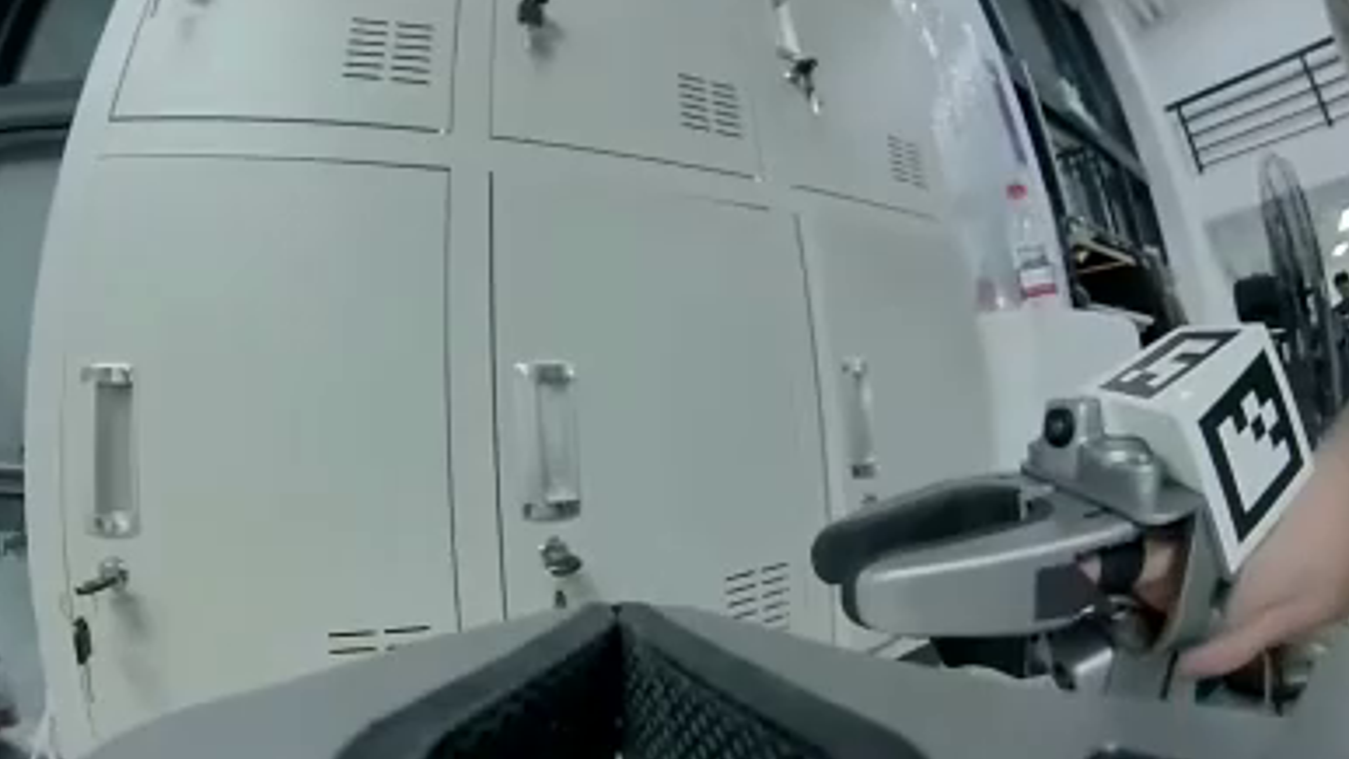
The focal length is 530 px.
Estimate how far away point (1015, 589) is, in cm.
14.7
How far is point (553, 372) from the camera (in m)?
0.373
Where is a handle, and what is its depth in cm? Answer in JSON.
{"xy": [550, 498], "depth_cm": 35.7}
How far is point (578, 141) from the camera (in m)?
0.415
